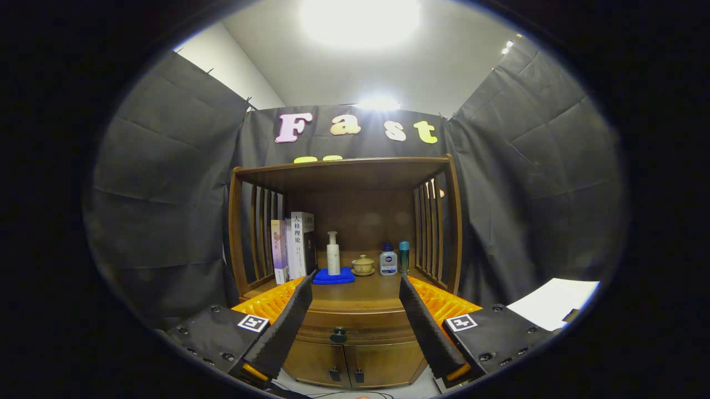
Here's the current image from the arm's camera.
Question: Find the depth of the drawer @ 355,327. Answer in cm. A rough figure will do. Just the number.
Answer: 32

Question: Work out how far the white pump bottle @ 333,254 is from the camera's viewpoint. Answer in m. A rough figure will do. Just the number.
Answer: 0.60

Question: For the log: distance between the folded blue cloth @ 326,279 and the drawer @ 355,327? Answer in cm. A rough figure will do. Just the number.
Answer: 23

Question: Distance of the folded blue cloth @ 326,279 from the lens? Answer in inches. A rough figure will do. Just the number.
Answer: 21

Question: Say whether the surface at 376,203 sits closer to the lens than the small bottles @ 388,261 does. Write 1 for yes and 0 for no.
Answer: 0

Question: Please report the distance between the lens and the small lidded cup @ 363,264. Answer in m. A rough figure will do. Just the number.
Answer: 0.60

